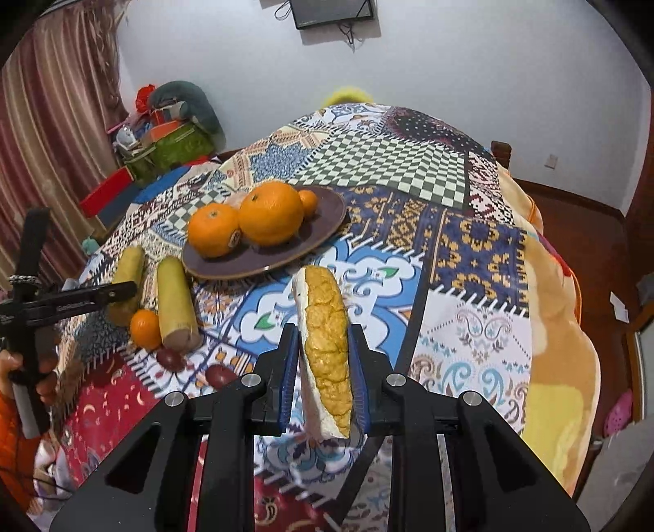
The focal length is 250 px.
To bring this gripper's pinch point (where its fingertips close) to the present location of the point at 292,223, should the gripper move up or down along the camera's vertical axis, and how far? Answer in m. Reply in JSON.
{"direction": "up", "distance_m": 0.081}

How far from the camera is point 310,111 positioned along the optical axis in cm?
124.2

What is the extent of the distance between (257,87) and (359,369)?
1610 millimetres

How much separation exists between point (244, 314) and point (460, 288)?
0.588ft

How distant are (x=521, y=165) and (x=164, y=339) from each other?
171.3 centimetres

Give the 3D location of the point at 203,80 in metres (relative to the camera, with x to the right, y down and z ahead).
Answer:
(-0.752, -1.237, 1.167)

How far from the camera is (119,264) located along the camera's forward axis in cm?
24.1

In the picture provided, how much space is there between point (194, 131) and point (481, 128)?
1.750 meters

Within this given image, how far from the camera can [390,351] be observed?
152 millimetres

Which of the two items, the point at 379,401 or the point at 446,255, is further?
the point at 446,255

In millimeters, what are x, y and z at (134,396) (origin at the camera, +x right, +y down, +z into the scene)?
(-155, 104, 150)

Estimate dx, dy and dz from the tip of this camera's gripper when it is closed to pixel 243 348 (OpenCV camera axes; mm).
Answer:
(-57, 20, 47)

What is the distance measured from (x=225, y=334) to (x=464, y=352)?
0.595ft

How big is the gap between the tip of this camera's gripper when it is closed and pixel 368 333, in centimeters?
4.6

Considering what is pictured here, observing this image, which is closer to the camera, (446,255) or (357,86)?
(446,255)

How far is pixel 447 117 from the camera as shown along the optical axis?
103.1 cm

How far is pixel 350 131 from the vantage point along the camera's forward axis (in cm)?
44.8

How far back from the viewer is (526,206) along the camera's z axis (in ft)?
1.101

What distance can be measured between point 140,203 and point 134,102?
4.577ft

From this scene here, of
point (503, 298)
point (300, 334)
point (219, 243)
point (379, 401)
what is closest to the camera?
point (379, 401)

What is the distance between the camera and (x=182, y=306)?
0.187m

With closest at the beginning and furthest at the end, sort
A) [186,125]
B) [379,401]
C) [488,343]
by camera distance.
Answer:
1. [379,401]
2. [488,343]
3. [186,125]

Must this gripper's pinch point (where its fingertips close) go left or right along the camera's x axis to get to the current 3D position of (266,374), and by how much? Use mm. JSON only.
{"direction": "left", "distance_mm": 19}

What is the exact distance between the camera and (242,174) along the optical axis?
1.319ft

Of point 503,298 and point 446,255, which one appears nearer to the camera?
point 503,298

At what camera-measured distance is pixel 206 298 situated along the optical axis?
0.224 metres

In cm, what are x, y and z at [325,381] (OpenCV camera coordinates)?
(0.2, 4.6, 9.9)
